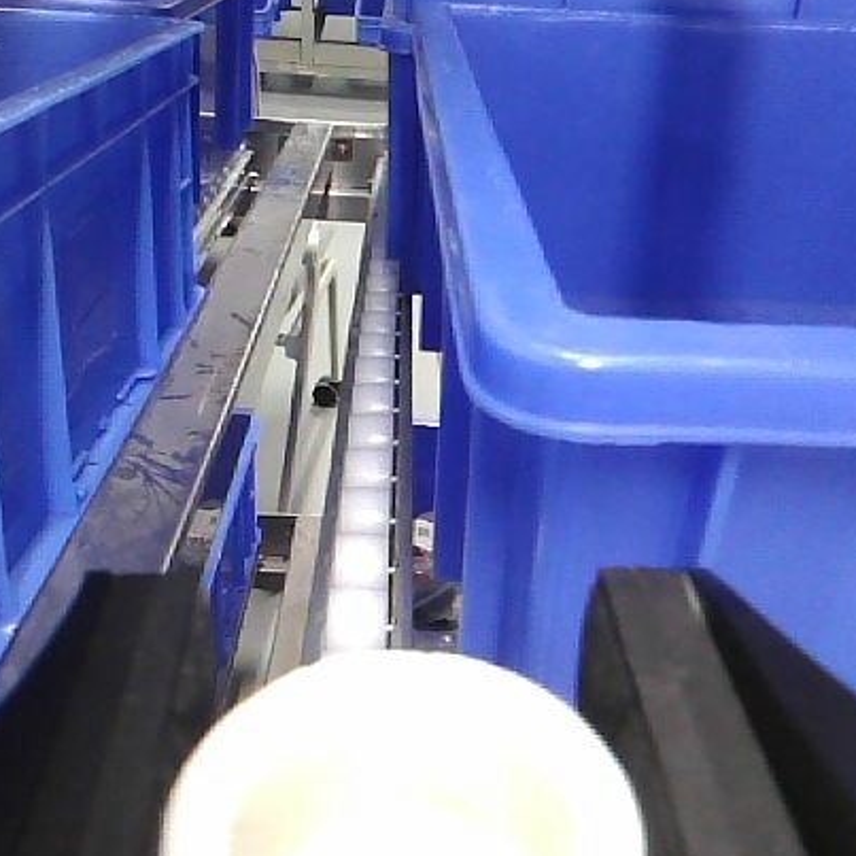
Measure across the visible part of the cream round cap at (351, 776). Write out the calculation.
True size ≈ 3.5 cm
Endpoints: (179, 776), (627, 776)
Size in pixels = 627 − 179 = 448 px
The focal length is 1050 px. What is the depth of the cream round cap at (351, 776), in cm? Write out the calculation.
Depth = focal length × true size ÷ size in pixels = 1050 × 3.5 ÷ 448 = 8.2 cm
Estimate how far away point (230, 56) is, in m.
0.886
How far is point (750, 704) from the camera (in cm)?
8.8
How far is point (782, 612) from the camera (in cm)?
20.1
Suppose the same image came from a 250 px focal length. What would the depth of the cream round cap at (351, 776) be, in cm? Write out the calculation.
Depth = focal length × true size ÷ size in pixels = 250 × 3.5 ÷ 448 = 2.0 cm
